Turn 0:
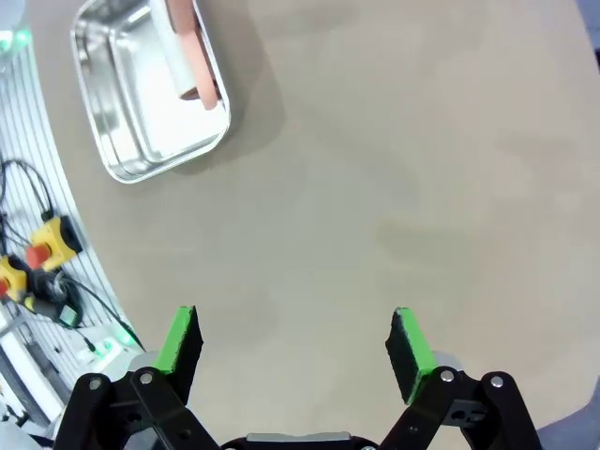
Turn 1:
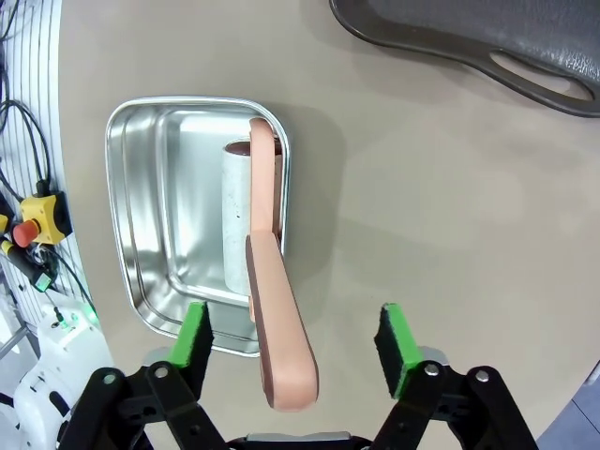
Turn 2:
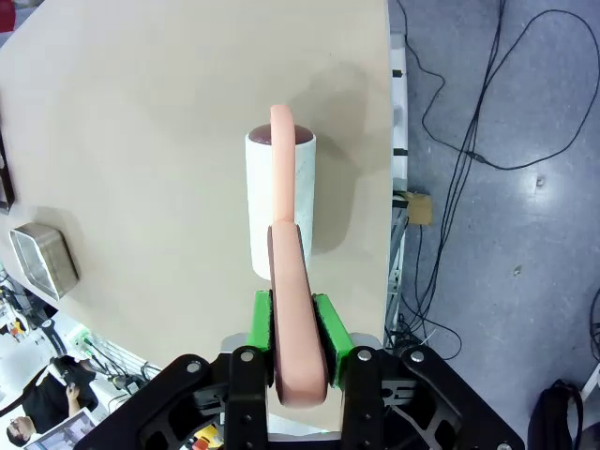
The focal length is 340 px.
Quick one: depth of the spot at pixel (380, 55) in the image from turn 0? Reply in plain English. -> Roughly 25.6cm from the viewpoint.
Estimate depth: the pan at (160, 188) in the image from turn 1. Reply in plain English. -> 25.9cm from the camera.
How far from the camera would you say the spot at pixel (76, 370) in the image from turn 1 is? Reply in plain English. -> The depth is 51.5cm.
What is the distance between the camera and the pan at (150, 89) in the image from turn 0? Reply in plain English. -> Estimated at 29.1cm.
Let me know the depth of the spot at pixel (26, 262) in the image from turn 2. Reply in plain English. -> About 53.5cm.
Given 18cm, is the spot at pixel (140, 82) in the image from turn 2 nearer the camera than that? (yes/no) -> no
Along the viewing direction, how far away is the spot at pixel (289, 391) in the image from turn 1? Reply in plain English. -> Roughly 10.6cm.
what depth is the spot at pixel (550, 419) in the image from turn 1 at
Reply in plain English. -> Estimated at 29.6cm.
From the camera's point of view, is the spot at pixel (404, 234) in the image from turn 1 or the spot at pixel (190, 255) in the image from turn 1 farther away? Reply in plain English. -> The spot at pixel (190, 255) in the image from turn 1 sits farther back.
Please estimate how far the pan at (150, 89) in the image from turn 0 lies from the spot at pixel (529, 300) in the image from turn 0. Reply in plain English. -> 44.7cm or so.
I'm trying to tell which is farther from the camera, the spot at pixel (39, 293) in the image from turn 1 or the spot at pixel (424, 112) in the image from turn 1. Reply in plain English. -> The spot at pixel (39, 293) in the image from turn 1 lies farther out.
